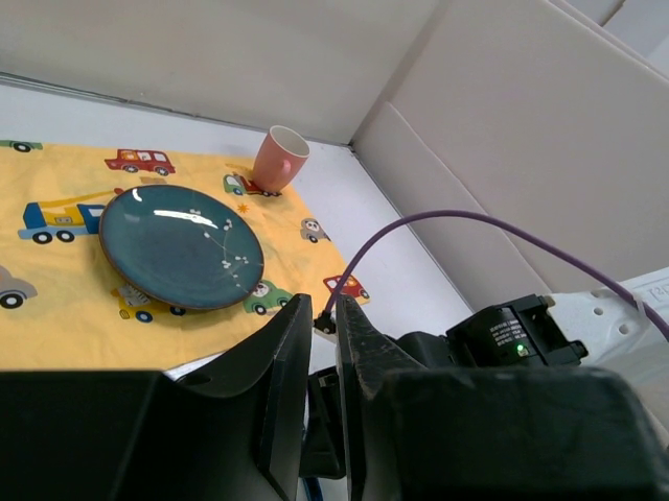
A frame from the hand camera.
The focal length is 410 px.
Is pixel (598,254) further back in the scene than pixel (415,22)? Reply YES or NO.

NO

Which has the lower depth value, pixel (248,339) or pixel (548,355)? Reply in plain English.

That's pixel (248,339).

How far does pixel (158,211) lie from the point of view of this shot? Reply in plain English.

That's 55.8cm.

